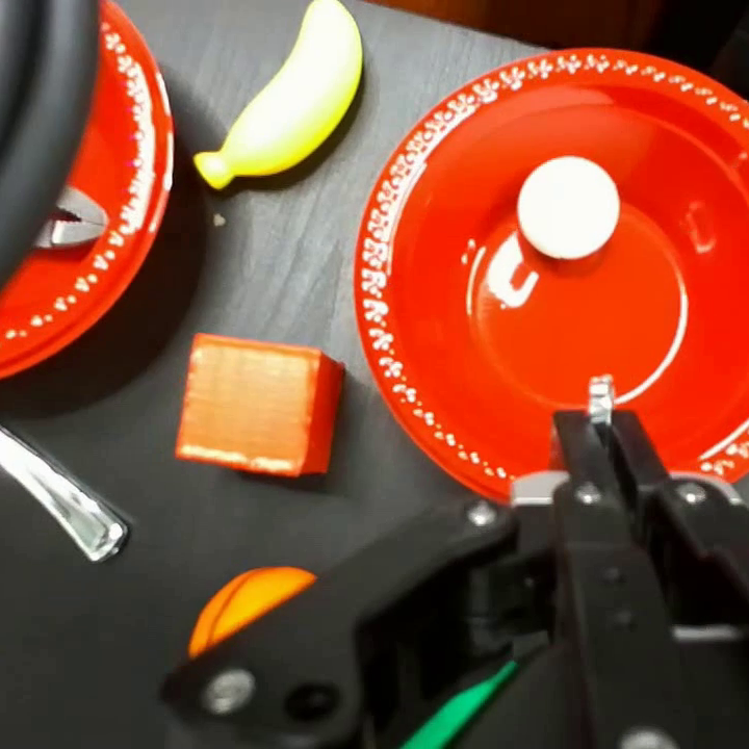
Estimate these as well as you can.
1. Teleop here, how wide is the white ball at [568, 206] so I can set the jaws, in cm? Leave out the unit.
4.1
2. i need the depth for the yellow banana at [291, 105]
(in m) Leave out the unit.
0.319
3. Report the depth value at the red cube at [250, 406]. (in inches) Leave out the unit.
11.1
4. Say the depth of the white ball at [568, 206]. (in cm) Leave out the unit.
31.2
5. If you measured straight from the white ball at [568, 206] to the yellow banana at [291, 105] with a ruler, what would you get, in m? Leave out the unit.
0.123
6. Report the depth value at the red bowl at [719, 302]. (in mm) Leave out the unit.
314
